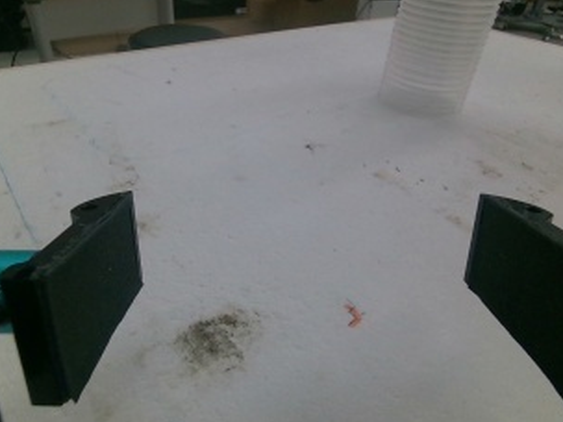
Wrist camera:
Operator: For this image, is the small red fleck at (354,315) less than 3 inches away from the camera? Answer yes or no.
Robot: no
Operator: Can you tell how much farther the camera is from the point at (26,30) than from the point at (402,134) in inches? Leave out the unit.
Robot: 58.5
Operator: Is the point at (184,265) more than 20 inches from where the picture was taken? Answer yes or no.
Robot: no
